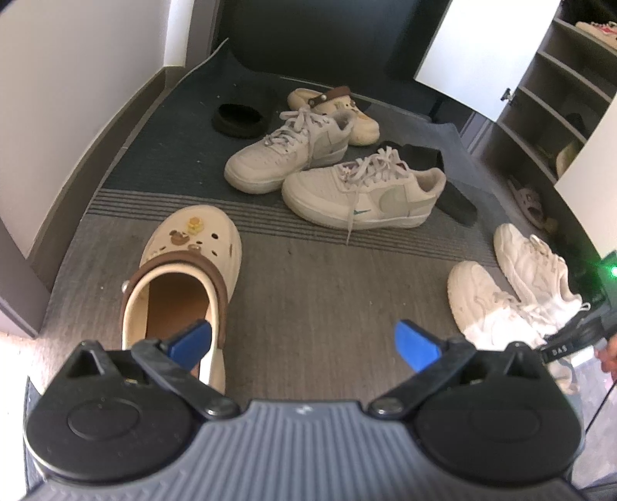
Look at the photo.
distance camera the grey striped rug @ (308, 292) ~0.357 m
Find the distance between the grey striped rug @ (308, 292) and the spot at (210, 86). ~0.598 m
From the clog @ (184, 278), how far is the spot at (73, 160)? ~0.275 m
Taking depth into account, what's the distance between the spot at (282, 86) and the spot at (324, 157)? ~0.442 m
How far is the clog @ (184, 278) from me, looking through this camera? ~0.230 m
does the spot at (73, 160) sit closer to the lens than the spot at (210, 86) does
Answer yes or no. Yes
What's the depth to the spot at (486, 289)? ~0.362 m
